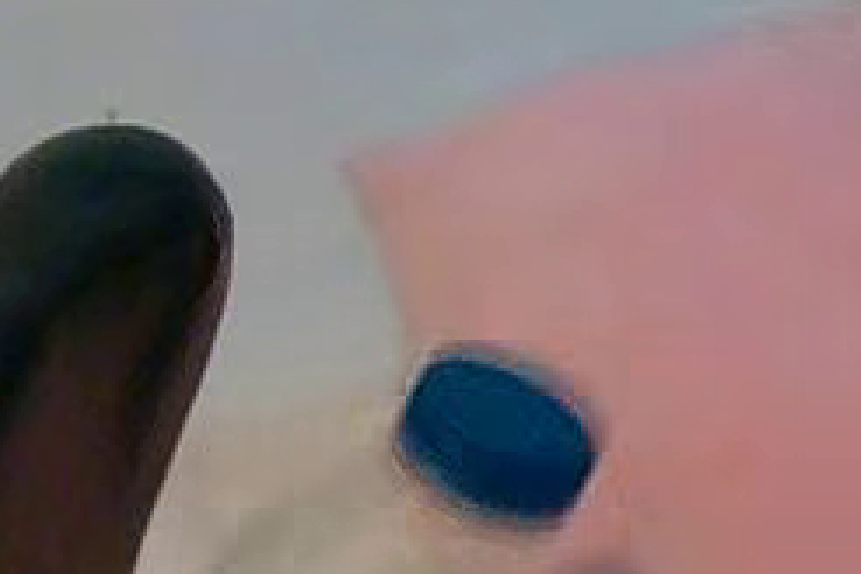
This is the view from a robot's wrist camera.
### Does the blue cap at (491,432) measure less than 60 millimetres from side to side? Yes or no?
Yes

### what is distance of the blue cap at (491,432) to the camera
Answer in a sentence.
Looking through the camera, the blue cap at (491,432) is about 0.201 metres away.

